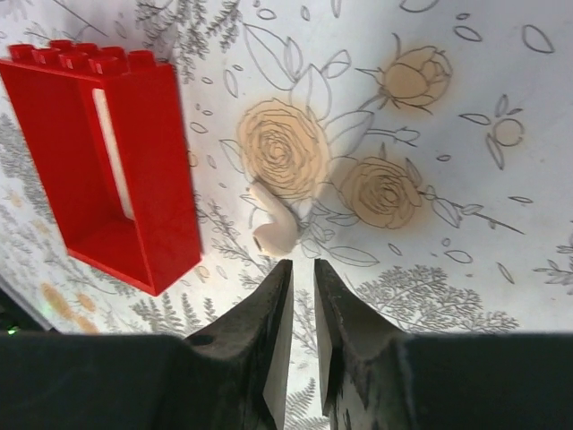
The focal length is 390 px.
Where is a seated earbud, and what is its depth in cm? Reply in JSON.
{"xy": [277, 236], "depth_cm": 15.9}
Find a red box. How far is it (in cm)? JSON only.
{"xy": [65, 139], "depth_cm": 18.1}
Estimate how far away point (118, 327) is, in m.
0.30
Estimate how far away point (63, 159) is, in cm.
18.2
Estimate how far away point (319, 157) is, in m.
0.14
